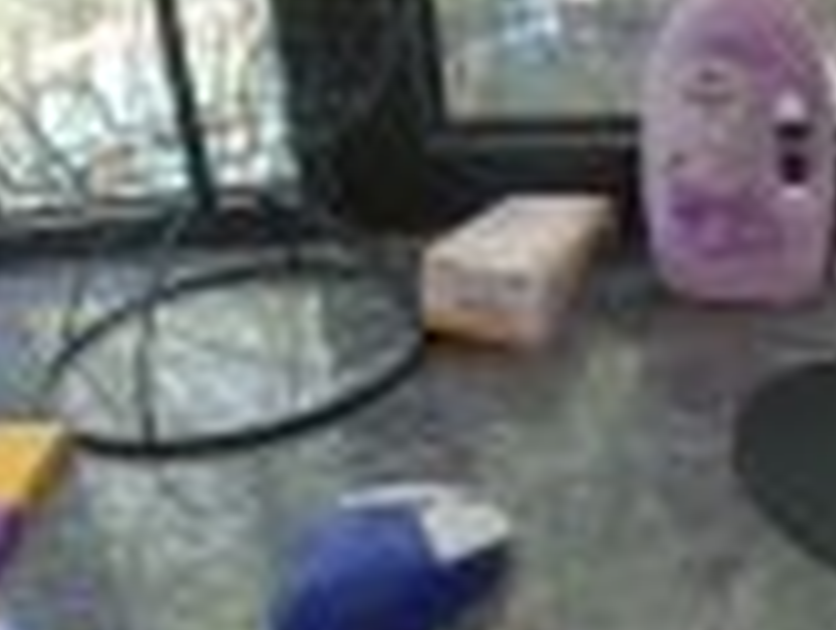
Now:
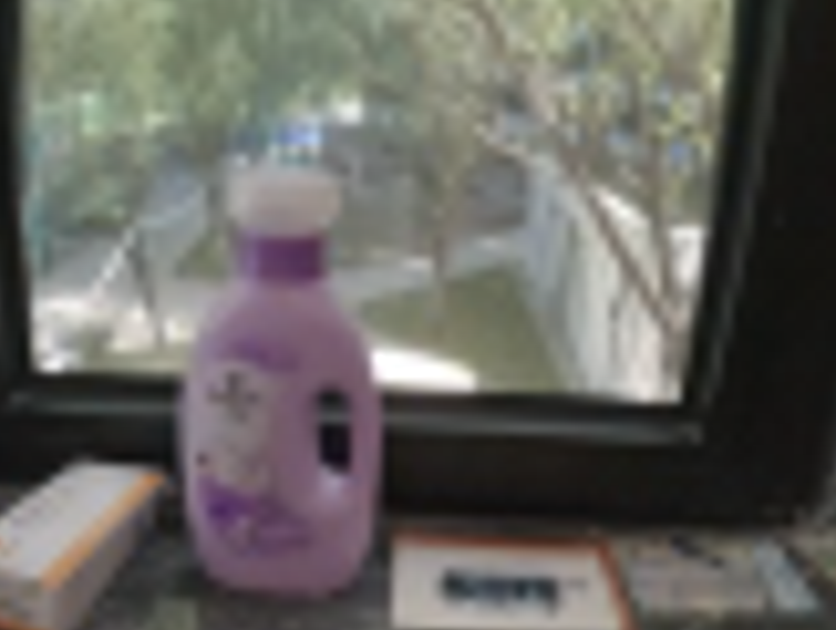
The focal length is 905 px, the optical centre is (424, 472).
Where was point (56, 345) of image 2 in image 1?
[466, 96]
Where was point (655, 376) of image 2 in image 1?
out of view
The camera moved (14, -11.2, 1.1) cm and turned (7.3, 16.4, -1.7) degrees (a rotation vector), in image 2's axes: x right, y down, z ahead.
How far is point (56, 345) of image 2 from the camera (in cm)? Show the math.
In image 1: (466, 96)
Lens distortion: too large to triangulate
Estimated depth ≈ 68.7 cm
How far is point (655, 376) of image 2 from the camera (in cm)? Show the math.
In image 1: out of view, so can't triangulate
Estimated depth ≈ 71.7 cm
